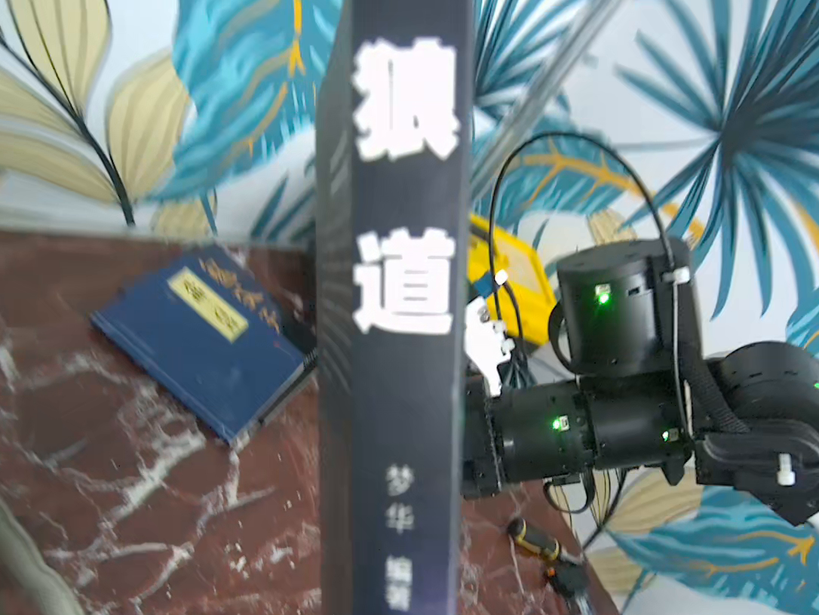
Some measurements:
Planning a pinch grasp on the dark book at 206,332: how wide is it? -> ~19.9cm
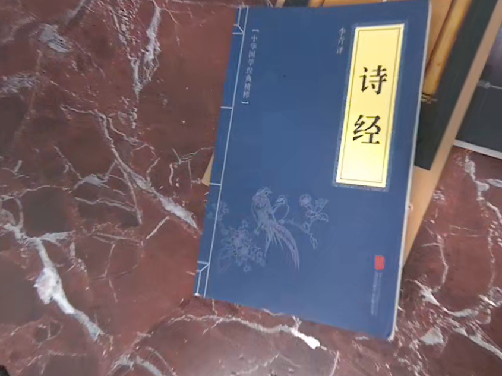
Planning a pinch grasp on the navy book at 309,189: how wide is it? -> ~12.9cm
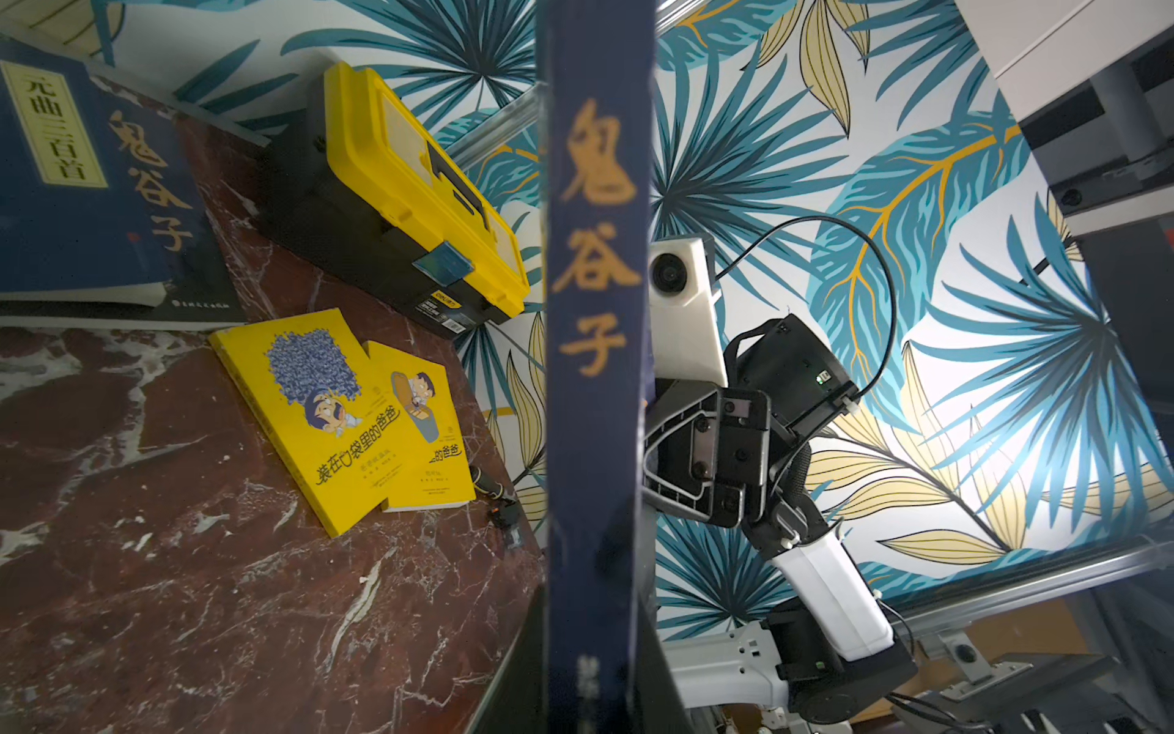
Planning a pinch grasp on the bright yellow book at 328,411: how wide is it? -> ~14.2cm
